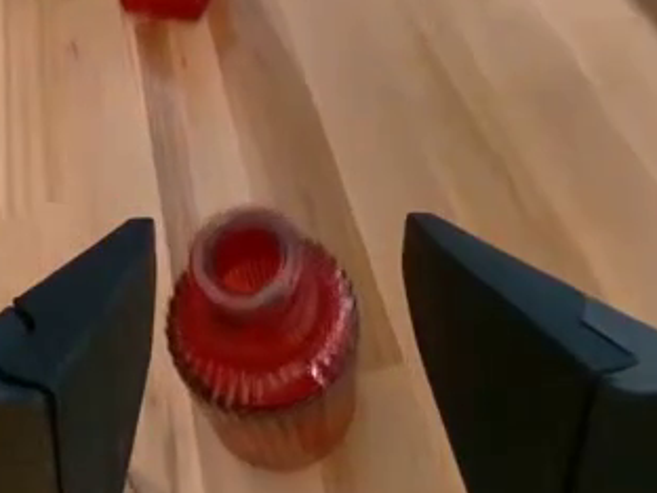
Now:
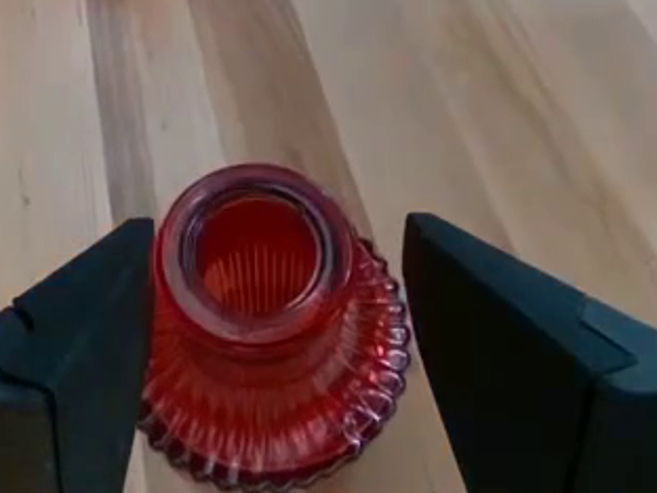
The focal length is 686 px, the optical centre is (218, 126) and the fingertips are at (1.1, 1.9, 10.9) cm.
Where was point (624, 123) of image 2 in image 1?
[572, 168]
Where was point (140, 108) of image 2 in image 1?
[187, 166]
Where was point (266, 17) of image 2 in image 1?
[284, 89]
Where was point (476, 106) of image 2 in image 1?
[452, 157]
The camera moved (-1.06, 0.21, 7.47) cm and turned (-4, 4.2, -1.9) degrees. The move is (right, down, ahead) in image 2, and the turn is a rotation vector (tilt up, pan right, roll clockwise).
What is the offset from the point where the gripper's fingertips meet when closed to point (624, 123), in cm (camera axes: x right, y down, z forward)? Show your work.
In image 1: (572, 168)
Lens distortion: small
Without the rotation = (572, 168) rotated by (4, -4.2, 1.9) degrees = (509, 130)
Parallax in x = 509 − 624 = -115 px
Pixels from centre = 509 − 218 = 291 px
Depth = (focal length × move right − pixels from centre × move ahead) / parallax = (686 × (-1.06) − 291 × 7.47) / (-115) = (-727.16 − 2173.77) / (-115) = -2900.93 / (-115) = 25.2 cm
Right of the camera ≈ 15.1 cm
Down from the camera ≈ -0.1 cm
From the fingertips = (right, down, depth) − fingertips = (15.1, -0.1, 25.2) − (1.1, 1.9, 10.9) = (14.0, -2.0, 14.3) cm
Between the fingers? no
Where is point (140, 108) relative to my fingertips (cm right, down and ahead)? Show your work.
In image 1: (187, 166)
Lens distortion: small
Without the rotation = (187, 166) rotated by (4, -4.2, 1.9) degrees = (136, 116)
Parallax in y = 116 − 108 = 8 px, too small to triangulate
Depth ≈ 27.1 cm
Right of the camera = (x − centre x) × depth / focal length = (140 − 218) × 27.1 / 686 = -3.1 cm
Down from the camera = (y − centre y) × depth / focal length = (108 − 126) × 27.1 / 686 = -0.7 cm
From the fingertips = (right, down, depth) − fingertips = (-3.1, -0.7, 27.1) − (1.1, 1.9, 10.9) = (-4.2, -2.6, 16.2) cm
Between the fingers? no
